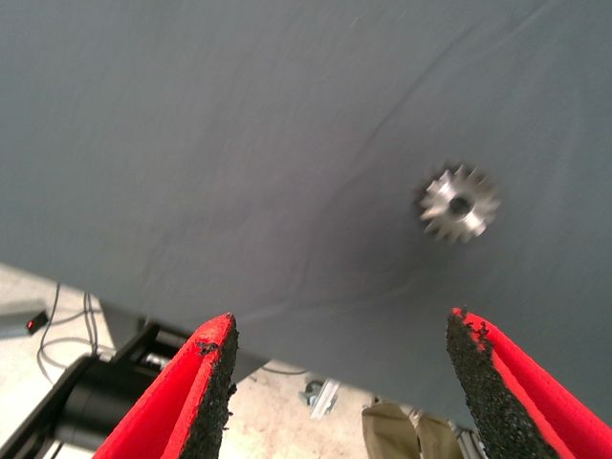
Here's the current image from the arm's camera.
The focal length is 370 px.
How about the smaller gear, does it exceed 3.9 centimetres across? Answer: Yes
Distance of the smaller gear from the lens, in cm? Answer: About 27.1 centimetres.
